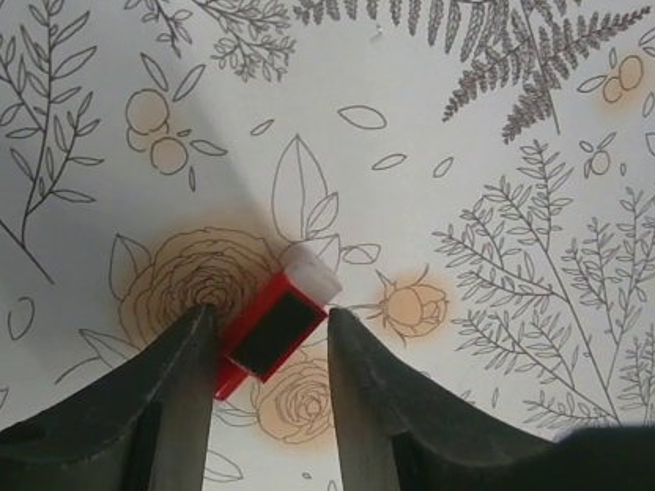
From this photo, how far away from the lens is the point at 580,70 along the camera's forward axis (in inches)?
6.38

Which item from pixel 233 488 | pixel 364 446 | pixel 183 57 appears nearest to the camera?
pixel 364 446

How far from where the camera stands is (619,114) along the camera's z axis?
0.17 metres

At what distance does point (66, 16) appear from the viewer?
0.12m

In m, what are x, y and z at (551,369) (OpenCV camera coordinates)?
(0.069, 0.038, 0.197)

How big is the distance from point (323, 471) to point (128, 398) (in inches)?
4.24

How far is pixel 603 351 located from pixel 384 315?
0.268 ft

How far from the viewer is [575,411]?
0.684ft

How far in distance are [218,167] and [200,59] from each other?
2.4 centimetres

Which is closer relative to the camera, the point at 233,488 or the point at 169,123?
the point at 169,123

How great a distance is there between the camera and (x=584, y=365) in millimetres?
202

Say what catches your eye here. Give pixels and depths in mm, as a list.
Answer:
- pen (276,318): 142 mm

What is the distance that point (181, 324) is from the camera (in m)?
0.12

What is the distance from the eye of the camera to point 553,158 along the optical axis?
0.554ft

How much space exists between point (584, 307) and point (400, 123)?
88 millimetres

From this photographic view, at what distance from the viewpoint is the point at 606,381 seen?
20.8 centimetres

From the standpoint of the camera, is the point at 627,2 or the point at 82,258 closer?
the point at 82,258

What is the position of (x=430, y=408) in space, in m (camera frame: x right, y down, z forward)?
(0.014, 0.022, 0.086)
